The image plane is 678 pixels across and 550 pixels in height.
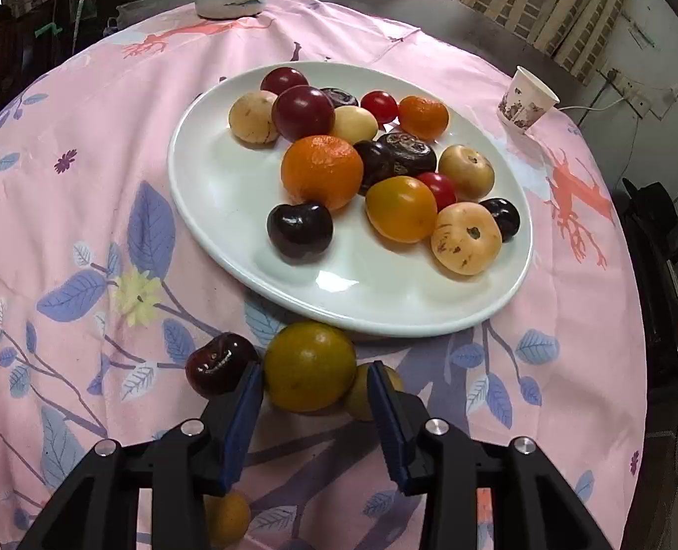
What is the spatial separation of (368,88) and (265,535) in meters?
0.34

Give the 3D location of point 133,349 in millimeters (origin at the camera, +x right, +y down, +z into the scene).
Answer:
(-102, 36, 124)

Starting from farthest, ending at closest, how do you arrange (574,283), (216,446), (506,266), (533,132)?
(533,132) > (574,283) > (506,266) > (216,446)

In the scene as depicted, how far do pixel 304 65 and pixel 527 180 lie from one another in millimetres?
248

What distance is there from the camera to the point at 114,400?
0.11 meters

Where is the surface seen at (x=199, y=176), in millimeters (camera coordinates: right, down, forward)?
(-82, -61, 163)

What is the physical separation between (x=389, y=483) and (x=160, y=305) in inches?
5.85

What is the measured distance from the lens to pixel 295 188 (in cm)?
15.8

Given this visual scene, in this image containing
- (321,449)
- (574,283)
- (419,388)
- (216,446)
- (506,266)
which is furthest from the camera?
(574,283)

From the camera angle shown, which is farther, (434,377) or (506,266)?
(506,266)

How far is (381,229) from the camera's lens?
0.17 m

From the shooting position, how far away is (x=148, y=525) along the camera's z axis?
0.273 feet

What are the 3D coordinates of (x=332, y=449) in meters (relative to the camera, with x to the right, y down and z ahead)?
(-0.002, 0.082, 0.127)

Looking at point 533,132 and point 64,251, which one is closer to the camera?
point 64,251

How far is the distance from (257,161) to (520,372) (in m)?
0.22

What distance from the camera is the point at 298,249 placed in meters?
0.15

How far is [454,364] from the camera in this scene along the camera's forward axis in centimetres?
16.2

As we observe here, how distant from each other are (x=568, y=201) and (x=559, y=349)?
205 mm

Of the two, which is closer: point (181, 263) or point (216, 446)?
point (216, 446)

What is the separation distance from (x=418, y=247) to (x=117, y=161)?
0.23 metres

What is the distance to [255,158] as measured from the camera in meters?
0.19

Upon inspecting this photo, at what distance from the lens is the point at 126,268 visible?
0.14 m

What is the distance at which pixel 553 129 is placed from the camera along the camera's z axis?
0.39 m
